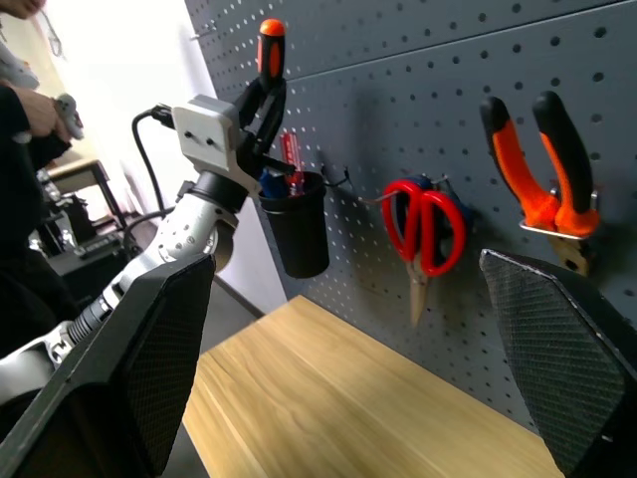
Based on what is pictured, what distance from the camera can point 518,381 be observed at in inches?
3.43

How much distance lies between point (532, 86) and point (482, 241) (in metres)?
0.143

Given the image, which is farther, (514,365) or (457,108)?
(457,108)

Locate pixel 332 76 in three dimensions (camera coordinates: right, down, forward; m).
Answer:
(0.022, -0.176, 0.425)

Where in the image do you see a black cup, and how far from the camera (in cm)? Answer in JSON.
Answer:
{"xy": [296, 222], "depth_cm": 46.2}

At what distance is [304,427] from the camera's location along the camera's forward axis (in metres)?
0.491

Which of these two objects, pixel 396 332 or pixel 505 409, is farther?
pixel 396 332

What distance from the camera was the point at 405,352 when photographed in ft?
1.823

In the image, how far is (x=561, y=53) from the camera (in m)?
0.244

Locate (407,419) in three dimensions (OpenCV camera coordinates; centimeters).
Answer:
(11.1, 21.2, 45.3)

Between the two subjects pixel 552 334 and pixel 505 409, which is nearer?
pixel 552 334

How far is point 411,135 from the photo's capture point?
374 mm

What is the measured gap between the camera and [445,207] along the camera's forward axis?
0.327 meters

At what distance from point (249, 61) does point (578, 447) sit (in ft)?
1.916

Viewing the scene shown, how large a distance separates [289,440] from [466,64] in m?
0.448

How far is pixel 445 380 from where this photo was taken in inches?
19.66

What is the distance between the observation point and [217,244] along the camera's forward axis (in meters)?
0.361

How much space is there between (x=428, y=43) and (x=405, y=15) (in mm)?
32
